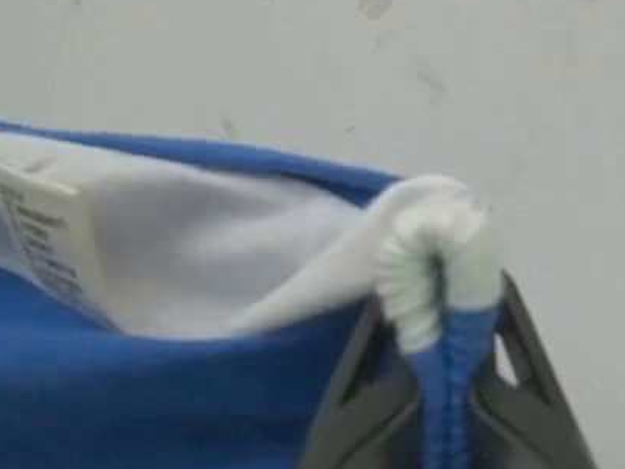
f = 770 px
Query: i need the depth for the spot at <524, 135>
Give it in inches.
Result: Its depth is about 11.9 inches.
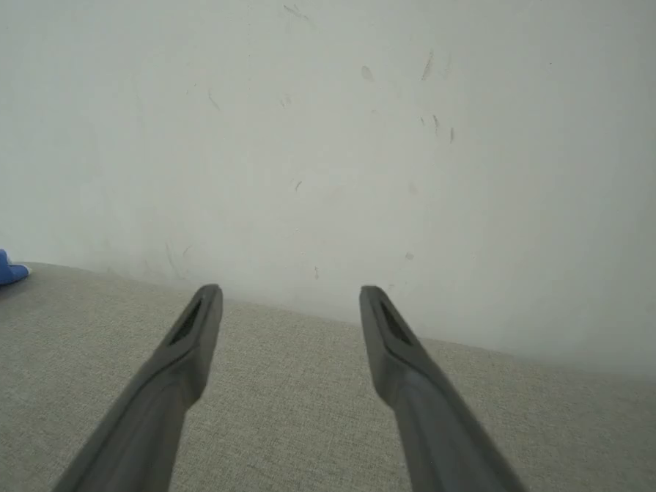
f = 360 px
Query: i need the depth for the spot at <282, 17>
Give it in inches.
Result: Its depth is about 15.4 inches.
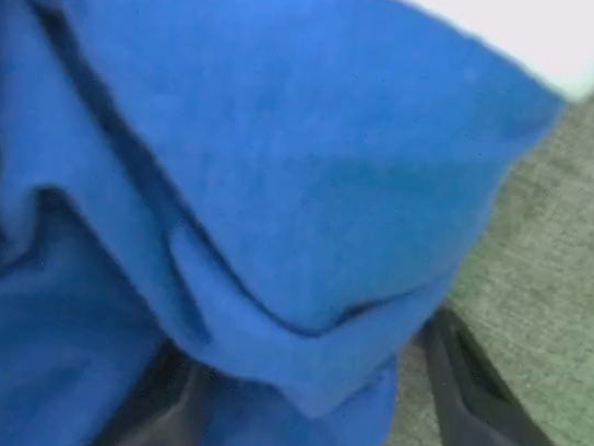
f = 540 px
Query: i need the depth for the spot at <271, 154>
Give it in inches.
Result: Its depth is about 2.2 inches.
